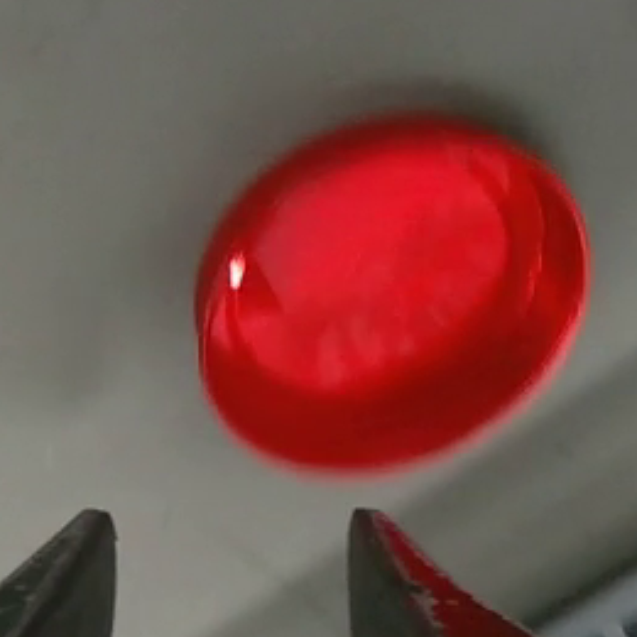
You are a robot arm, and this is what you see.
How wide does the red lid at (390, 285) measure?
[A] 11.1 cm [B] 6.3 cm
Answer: [B]
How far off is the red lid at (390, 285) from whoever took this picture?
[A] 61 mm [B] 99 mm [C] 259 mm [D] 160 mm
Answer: [D]
